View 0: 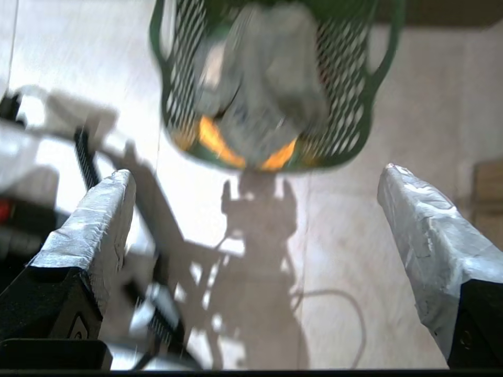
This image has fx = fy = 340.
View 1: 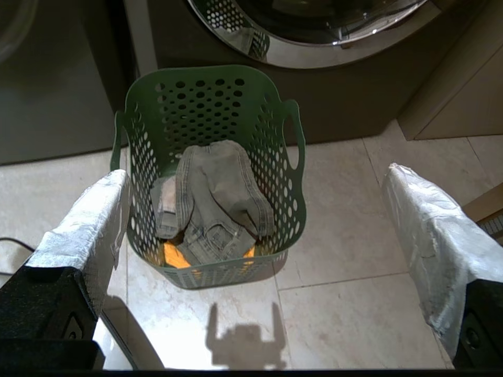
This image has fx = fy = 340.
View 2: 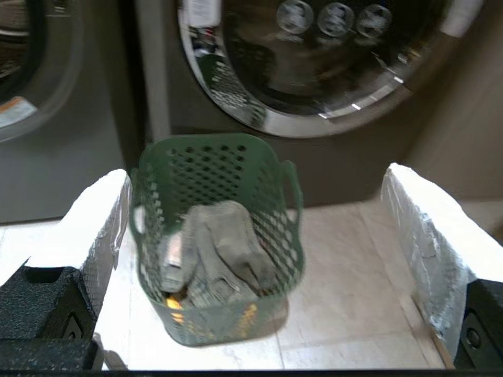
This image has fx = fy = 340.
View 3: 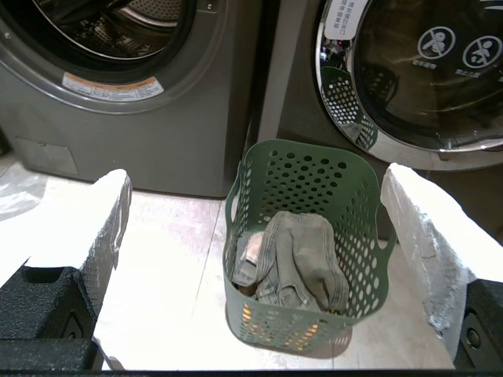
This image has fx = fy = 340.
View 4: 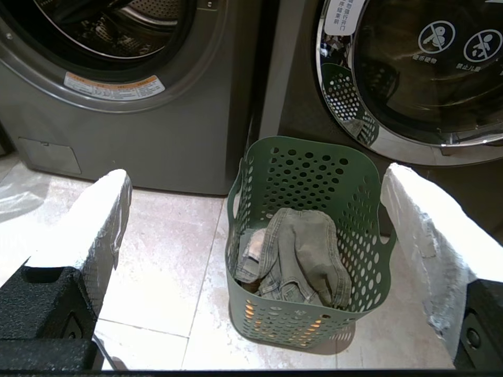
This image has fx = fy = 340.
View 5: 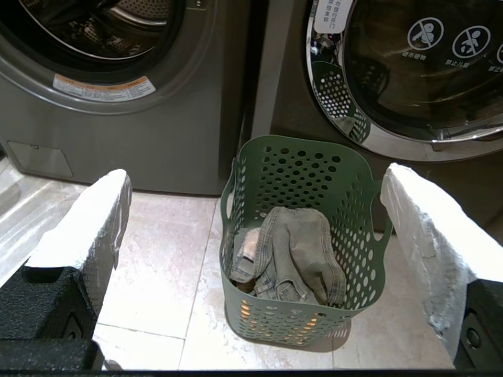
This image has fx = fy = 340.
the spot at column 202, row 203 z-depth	102.1 cm
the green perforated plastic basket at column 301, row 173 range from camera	84.6 cm
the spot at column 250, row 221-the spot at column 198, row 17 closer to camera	the spot at column 198, row 17
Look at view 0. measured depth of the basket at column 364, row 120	48.1 cm
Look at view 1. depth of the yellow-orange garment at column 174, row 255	76.0 cm
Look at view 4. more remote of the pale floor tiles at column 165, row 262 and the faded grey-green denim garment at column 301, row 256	the pale floor tiles
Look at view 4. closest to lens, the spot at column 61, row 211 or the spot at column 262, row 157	the spot at column 262, row 157
